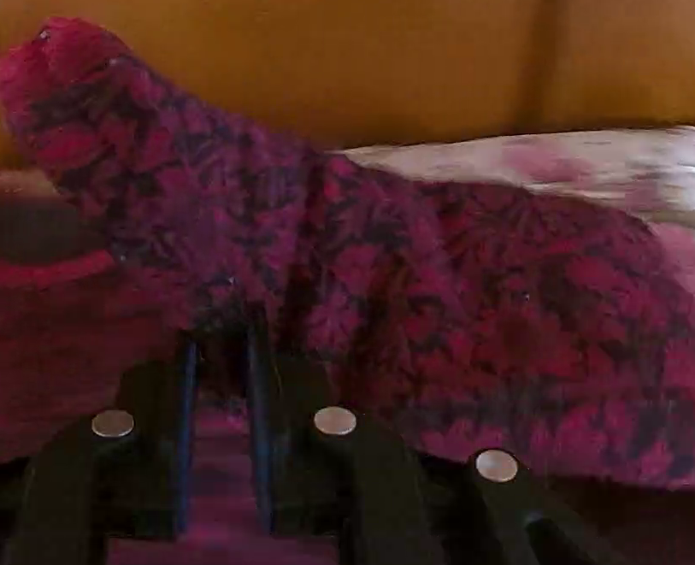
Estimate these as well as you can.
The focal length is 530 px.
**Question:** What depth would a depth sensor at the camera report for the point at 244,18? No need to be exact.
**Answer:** approximately 11 inches

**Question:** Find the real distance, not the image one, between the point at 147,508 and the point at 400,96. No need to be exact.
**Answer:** approximately 13 inches

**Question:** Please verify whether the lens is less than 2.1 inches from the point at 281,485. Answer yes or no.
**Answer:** no

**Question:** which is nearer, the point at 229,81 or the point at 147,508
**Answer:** the point at 147,508

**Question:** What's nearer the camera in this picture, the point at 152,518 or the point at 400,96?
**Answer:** the point at 152,518

